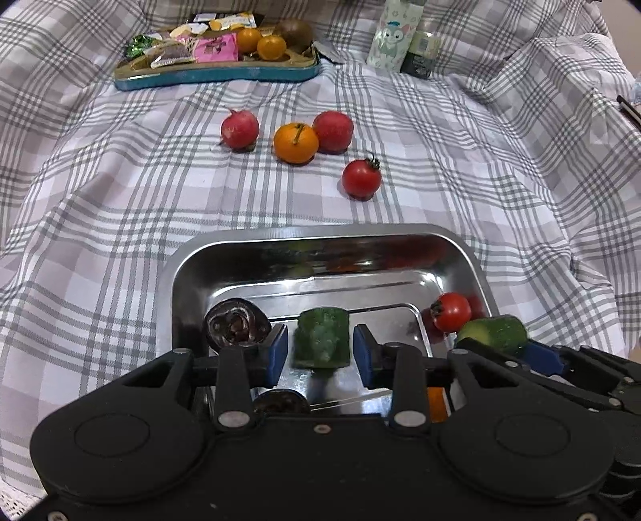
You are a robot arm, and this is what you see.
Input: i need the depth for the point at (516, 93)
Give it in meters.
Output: Around 0.404 m.
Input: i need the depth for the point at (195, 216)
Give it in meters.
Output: Around 0.222 m.
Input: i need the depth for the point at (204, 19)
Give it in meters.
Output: Around 0.369 m.
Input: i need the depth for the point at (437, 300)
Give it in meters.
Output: Around 0.226 m.
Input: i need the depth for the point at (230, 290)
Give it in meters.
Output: Around 0.218 m.
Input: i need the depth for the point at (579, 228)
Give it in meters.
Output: Around 0.294 m.
